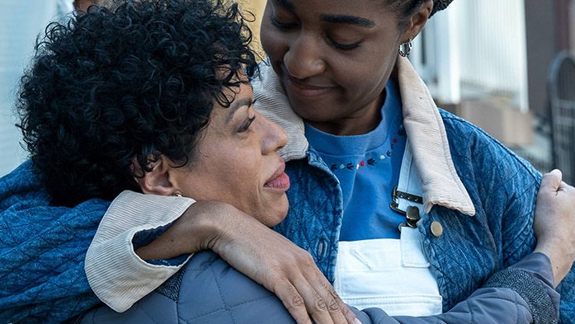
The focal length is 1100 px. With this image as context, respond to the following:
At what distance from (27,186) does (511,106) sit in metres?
8.31

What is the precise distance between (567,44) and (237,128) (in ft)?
43.4

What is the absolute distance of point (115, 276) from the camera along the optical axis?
152 centimetres

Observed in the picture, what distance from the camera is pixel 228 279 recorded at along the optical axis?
1560mm

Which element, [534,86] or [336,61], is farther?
[534,86]

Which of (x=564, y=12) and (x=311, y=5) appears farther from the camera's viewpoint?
(x=564, y=12)

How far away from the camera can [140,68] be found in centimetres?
162

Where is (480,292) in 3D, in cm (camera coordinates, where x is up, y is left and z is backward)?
(-21, -31, -175)

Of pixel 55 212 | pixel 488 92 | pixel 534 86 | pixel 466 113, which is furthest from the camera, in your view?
pixel 534 86

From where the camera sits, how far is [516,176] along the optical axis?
202 cm

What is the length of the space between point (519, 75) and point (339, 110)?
8.80 metres

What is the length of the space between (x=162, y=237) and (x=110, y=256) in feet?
0.32

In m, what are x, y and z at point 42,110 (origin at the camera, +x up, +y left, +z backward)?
(0.08, 0.38, -1.69)

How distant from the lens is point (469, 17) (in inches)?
357

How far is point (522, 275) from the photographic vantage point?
181 centimetres

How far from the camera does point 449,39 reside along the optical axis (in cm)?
765

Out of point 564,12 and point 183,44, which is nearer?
point 183,44

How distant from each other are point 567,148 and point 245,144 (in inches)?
308

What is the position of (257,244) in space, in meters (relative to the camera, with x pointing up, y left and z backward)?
(-0.12, 0.04, -1.59)

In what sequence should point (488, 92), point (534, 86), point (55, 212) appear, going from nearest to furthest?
point (55, 212) < point (488, 92) < point (534, 86)

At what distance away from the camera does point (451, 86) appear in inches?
299

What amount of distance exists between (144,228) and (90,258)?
0.09 meters

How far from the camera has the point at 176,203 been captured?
1611 mm
